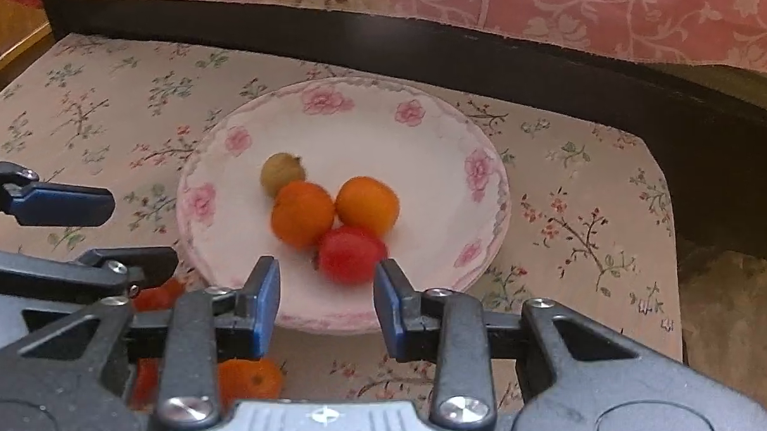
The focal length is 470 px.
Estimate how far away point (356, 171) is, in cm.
29.6
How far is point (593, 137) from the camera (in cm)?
30.9
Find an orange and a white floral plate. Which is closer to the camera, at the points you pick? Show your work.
Orange: pixel (367, 204), depth ≈ 24.5 cm
White floral plate: pixel (391, 133), depth ≈ 31.1 cm
Compare the depths: 24.5 < 31.1
Answer: orange
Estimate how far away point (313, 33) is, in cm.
37.4
